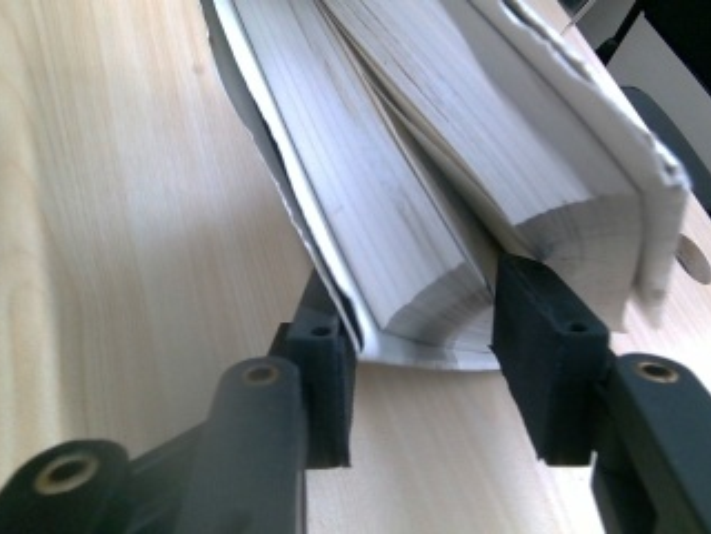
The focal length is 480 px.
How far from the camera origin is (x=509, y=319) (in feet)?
0.30

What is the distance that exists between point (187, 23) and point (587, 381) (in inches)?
10.61

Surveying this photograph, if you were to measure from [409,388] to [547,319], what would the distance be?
0.14m

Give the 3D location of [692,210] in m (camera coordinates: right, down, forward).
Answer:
(0.313, -0.053, 0.429)

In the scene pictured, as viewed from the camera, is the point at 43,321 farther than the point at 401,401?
No

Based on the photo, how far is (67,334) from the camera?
0.541 feet

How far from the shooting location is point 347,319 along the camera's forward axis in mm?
87

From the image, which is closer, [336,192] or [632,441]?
[632,441]

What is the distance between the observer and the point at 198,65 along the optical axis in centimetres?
25.0

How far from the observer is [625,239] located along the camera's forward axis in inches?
3.63

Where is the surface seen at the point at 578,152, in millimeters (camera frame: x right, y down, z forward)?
(40, -21, 84)

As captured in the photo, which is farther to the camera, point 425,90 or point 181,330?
point 181,330

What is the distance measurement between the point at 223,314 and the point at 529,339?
13.6 cm

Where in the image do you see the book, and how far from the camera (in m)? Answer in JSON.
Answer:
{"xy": [447, 176], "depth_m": 0.097}

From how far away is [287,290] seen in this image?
0.21 m

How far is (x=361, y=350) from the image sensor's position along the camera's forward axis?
0.09m

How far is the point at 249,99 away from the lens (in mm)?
105

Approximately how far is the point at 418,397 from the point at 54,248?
0.15m
